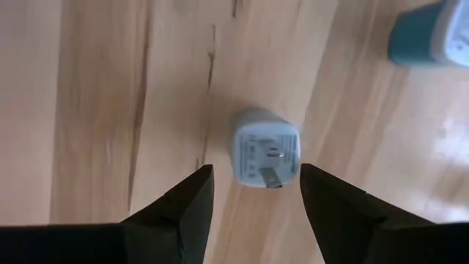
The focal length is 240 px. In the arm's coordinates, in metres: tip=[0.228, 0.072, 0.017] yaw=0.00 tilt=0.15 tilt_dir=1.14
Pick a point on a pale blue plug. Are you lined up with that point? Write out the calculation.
Pale blue plug: at (267, 149)
Going straight down, the gripper lands at: (263, 173)
Error right in the picture: about 0.001 m
Error up in the picture: about 0.012 m
Picture right, in the arm's axes = (cos(yaw), sin(yaw)) = (cos(0.00), sin(0.00)) = (1.000, 0.000)
Picture up, in the arm's axes = (-sin(yaw), cos(yaw)) = (0.000, 1.000)
Move = error right * picture right + error up * picture up = 0.001 * (1.000, 0.000) + 0.012 * (0.000, 1.000) = (0.001, 0.012) m
Target = tip + move = (0.228, 0.072) + (0.001, 0.012) = (0.229, 0.084) m
Length of the move = sqrt(0.001^2 + 0.012^2) = 0.012 m
Lined up (within 0.02 m)? 0.012 < 0.02, so yes
